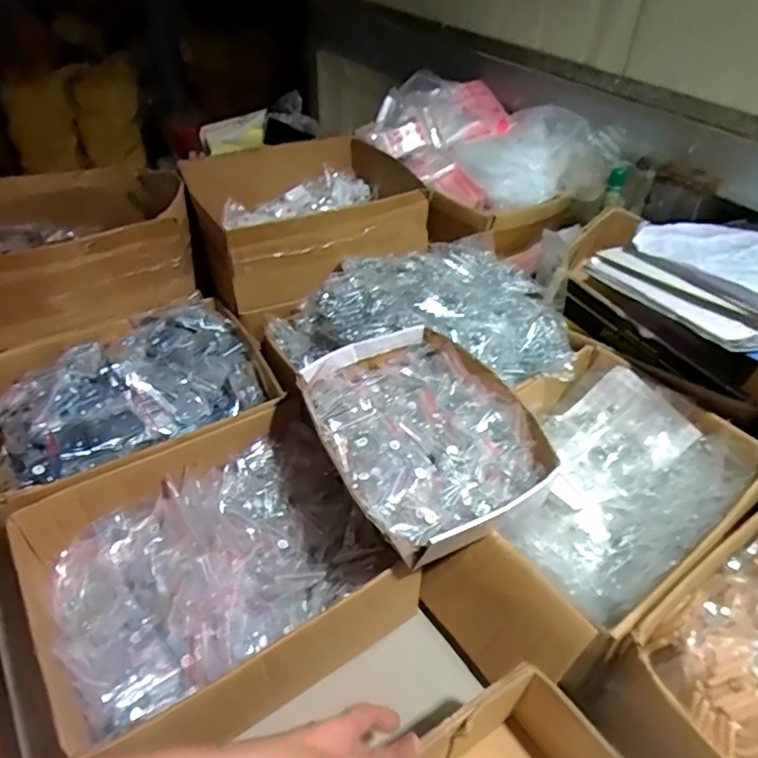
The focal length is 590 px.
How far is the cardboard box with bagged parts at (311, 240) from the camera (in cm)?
85.3
